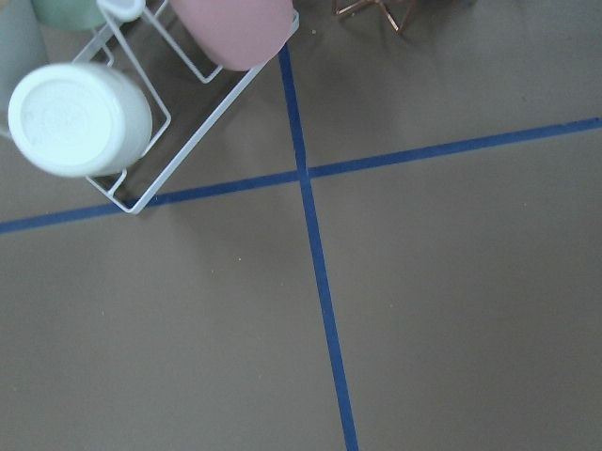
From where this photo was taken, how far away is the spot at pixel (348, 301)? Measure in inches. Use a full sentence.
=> Looking through the camera, the spot at pixel (348, 301) is about 14.8 in away.
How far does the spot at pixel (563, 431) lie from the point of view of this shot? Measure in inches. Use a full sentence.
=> The distance from the camera to the spot at pixel (563, 431) is 14.4 in.
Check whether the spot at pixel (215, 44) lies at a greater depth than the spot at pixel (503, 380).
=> No.
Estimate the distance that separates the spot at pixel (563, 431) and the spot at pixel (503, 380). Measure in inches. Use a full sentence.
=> Measured point to point, the spot at pixel (563, 431) and the spot at pixel (503, 380) are 2.6 in apart.
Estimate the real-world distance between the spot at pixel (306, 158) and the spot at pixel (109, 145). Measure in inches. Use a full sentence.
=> Measured in 3D, the distance from the spot at pixel (306, 158) to the spot at pixel (109, 145) is 7.4 in.
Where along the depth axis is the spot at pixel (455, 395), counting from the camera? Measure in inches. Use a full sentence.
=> The estimated depth of the spot at pixel (455, 395) from the camera is 14.5 in.
